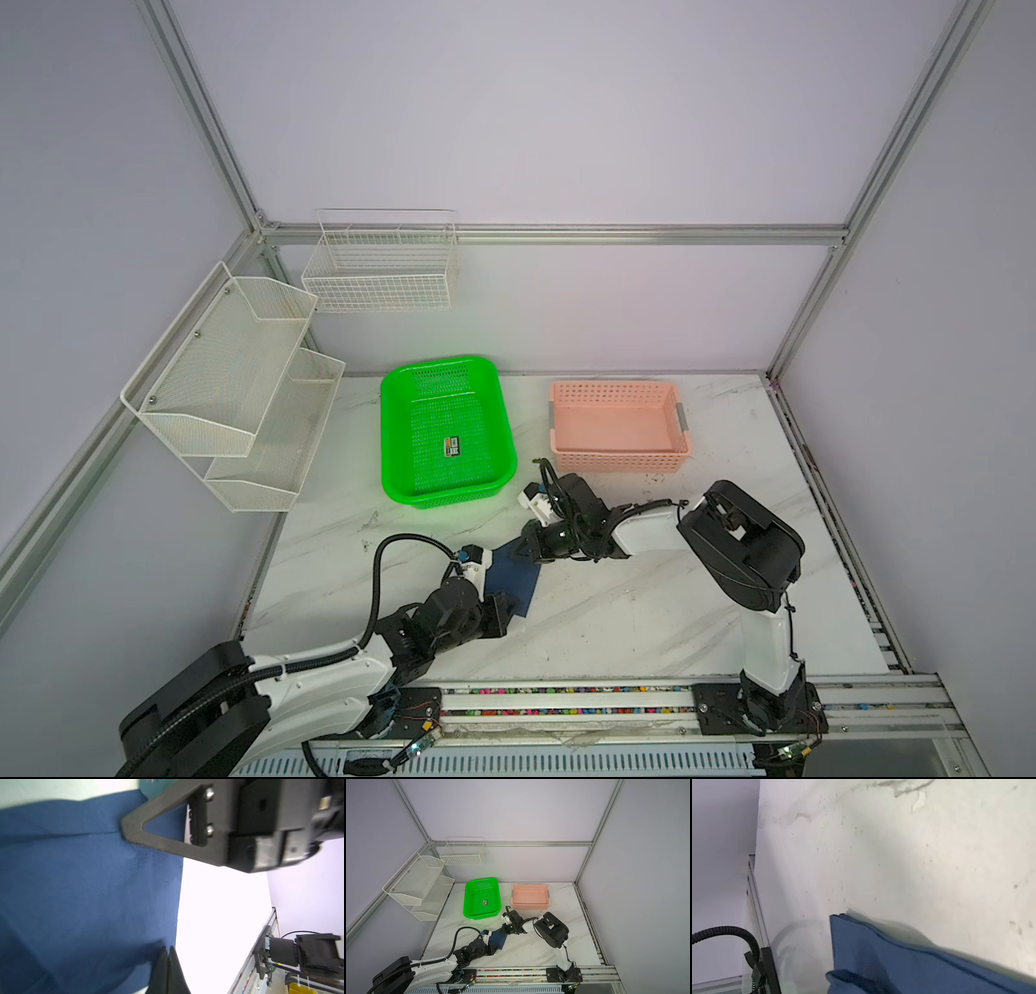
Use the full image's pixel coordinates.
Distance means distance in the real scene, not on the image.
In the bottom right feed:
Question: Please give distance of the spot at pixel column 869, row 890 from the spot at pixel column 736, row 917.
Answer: about 57.1 centimetres

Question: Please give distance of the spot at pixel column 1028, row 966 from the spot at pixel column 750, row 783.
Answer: about 52.5 centimetres

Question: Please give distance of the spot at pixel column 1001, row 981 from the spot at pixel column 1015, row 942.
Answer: about 1.2 centimetres

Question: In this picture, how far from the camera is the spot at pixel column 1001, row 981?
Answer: about 7.6 centimetres

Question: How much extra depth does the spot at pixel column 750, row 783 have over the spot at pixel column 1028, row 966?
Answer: about 44.8 centimetres

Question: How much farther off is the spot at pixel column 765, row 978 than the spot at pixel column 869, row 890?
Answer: about 23.1 centimetres

